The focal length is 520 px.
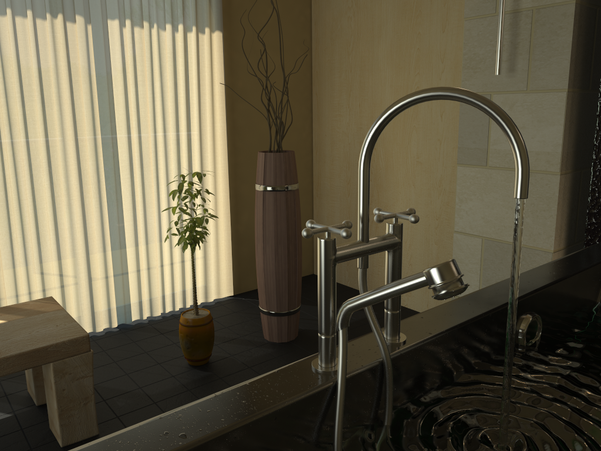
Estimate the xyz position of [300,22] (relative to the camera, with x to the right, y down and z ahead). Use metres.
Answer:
(0.00, -1.27, 3.38)

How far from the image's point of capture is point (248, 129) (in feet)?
10.7

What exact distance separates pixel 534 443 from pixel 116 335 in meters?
2.39

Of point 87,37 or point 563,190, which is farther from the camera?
point 87,37

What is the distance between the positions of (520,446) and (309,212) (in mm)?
2882

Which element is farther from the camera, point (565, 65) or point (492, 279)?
point (492, 279)

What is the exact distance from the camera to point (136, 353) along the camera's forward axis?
2589 mm

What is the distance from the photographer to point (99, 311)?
2785 mm

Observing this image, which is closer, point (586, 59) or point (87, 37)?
point (586, 59)

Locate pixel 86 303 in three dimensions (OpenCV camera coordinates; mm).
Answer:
(-1135, 455, 2762)

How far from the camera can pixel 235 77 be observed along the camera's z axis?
10.3 feet

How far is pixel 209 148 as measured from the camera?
3.08 meters

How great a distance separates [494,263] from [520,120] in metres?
0.62

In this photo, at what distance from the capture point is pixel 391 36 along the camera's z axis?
2.94m

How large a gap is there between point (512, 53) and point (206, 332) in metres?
1.77

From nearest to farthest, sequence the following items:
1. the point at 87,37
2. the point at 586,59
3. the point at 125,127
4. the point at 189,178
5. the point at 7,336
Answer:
the point at 7,336, the point at 586,59, the point at 87,37, the point at 125,127, the point at 189,178

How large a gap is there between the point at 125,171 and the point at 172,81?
1.85 ft

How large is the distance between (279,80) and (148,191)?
113 cm

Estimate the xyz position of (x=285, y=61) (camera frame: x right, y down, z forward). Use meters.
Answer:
(-0.10, -1.01, 3.36)

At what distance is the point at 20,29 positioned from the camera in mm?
2366

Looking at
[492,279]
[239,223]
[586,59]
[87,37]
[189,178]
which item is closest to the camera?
[586,59]

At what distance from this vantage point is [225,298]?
3.32 m

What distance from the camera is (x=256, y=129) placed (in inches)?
130
